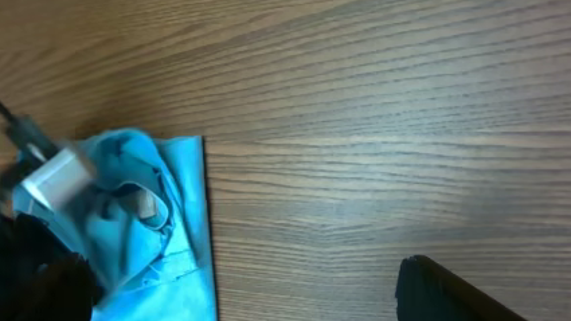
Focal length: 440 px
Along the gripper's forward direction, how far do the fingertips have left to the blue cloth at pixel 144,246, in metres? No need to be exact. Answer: Still 0.22 m.
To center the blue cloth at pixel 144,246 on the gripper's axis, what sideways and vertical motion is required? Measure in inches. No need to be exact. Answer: Move 3 in left and 7 in down.
